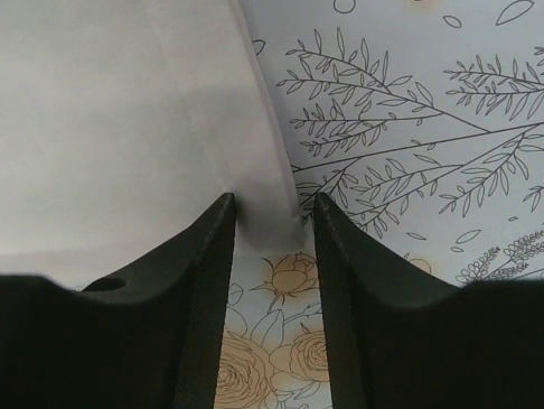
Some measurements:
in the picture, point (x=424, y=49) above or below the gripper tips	above
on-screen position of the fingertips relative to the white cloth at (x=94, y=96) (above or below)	below
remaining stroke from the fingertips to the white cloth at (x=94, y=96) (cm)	2.3
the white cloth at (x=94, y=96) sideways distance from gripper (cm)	left by 5.8
